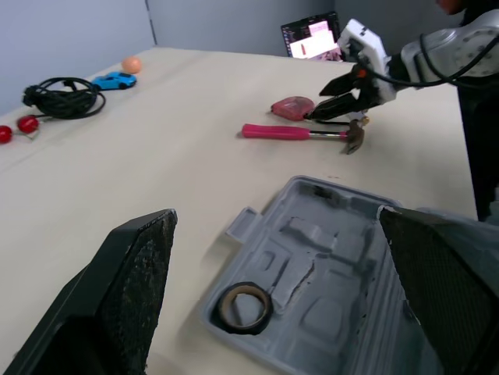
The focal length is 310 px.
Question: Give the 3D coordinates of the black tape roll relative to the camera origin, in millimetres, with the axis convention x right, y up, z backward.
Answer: (-7, -79, -245)

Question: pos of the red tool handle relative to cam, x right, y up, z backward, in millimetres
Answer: (2, 87, -452)

